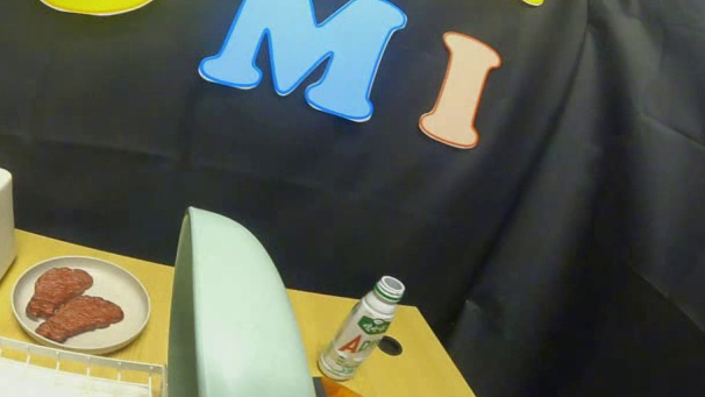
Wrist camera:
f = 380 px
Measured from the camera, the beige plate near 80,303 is 15.8 in away.
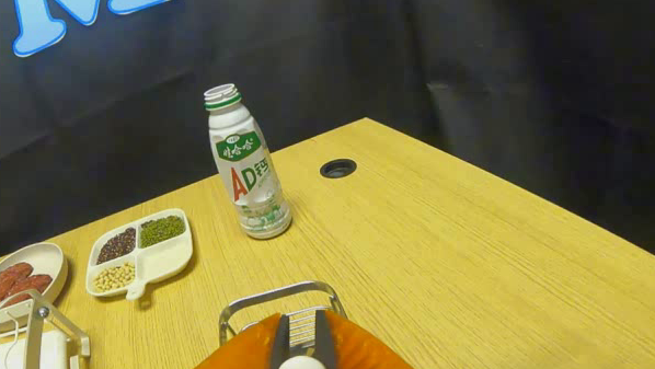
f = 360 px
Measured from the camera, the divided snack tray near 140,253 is 15.7 in away.
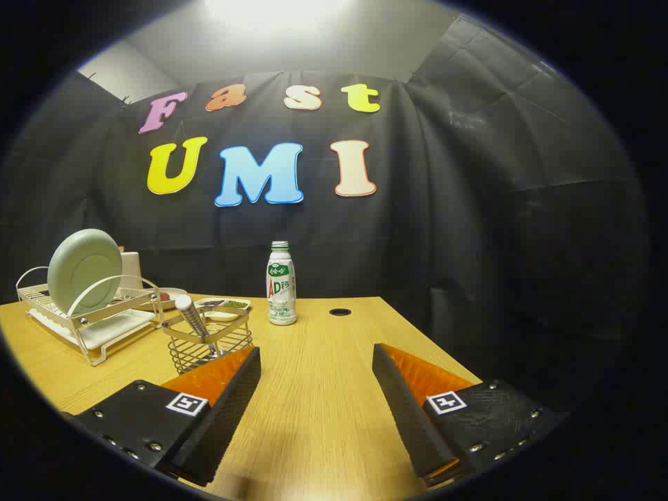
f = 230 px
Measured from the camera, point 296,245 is 33.1 in away.
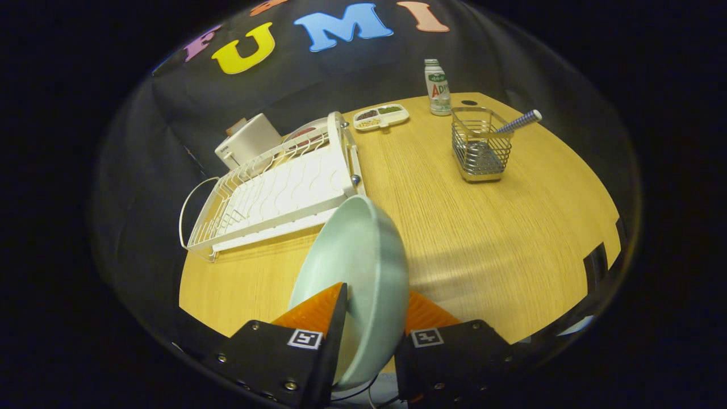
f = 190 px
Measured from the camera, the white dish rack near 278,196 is 14.5 in away.
